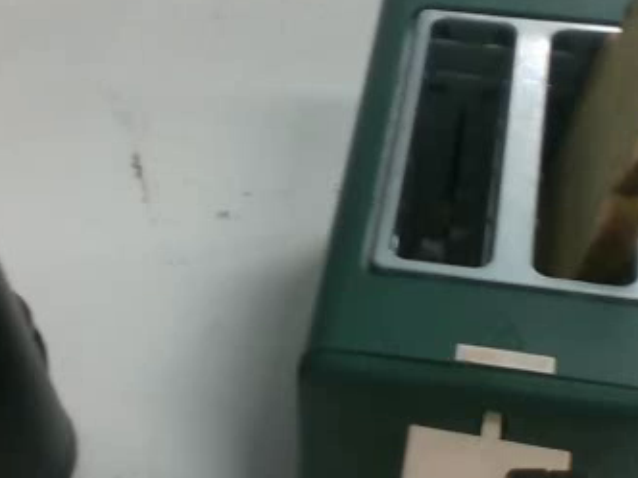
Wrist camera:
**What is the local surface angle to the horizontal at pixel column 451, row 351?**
~3 deg

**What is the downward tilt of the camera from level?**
~47 deg

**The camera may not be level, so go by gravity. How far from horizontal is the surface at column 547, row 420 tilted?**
~83 deg

